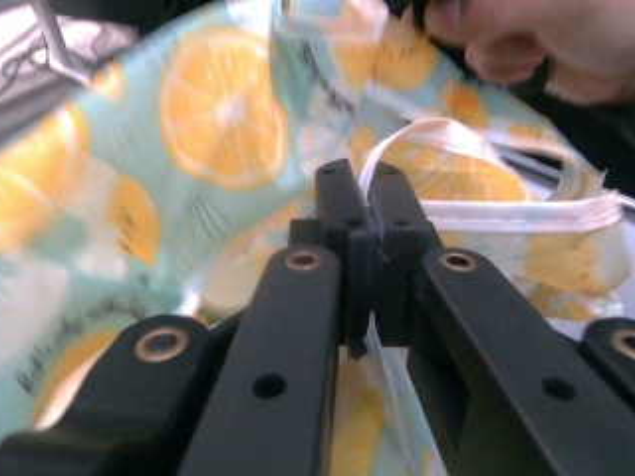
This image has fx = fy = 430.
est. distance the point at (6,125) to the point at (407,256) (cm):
177.3
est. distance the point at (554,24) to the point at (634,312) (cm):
31.4
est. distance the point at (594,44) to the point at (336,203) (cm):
15.3
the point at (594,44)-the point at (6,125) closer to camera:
point at (594,44)
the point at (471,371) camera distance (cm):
6.2
